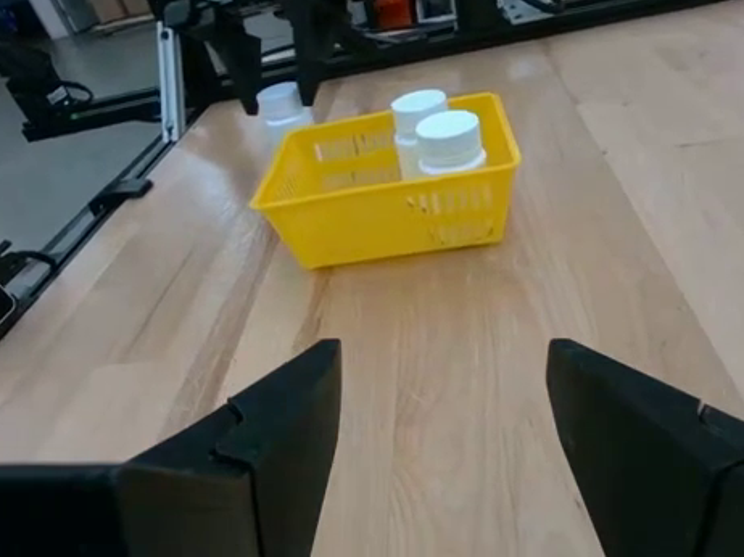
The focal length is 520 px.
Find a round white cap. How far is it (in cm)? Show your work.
Location: (419, 103)
Edges: (395, 123), (439, 91)
Apparent span = √((439 - 395)² + (123 - 91)²) = 54 px
Physical span ≈ 3.6 cm
Distance from the camera = focal length × physical span / apparent span = 520 × 3.6 / 54 = 34.7 cm
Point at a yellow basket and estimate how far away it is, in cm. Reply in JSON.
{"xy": [348, 213], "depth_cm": 30.0}
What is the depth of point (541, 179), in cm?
36.6
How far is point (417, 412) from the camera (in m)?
0.235
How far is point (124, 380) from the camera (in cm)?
29.5
